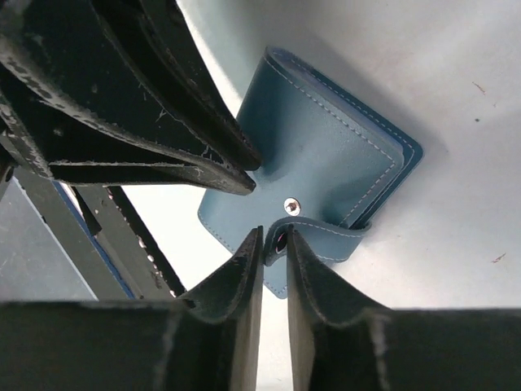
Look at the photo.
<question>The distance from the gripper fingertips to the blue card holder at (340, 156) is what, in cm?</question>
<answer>approx. 4.3 cm</answer>
